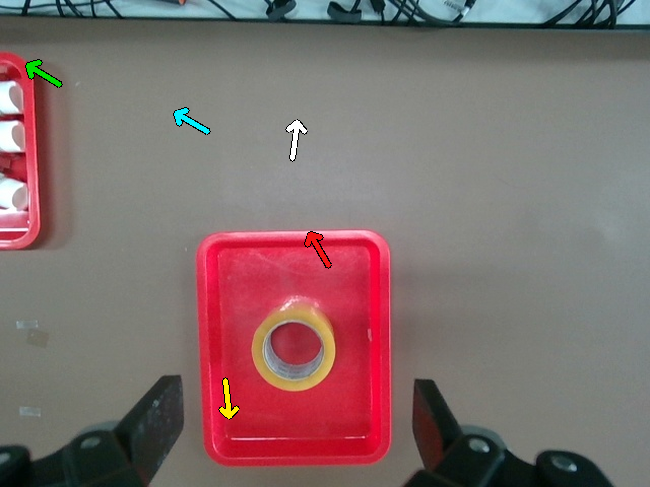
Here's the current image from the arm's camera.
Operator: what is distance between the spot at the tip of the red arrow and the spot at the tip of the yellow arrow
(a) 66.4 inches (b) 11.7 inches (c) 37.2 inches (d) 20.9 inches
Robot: (b)
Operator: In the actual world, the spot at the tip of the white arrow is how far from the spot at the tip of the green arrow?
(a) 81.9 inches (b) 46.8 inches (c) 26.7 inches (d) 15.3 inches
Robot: (d)
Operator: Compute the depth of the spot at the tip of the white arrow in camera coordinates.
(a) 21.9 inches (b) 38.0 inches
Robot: (a)
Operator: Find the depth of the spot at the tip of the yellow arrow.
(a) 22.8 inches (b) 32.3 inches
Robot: (a)
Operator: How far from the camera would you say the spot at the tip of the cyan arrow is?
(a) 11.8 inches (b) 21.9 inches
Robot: (b)
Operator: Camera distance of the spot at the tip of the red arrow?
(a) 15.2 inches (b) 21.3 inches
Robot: (b)
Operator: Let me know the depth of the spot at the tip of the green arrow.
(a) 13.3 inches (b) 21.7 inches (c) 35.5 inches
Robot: (b)
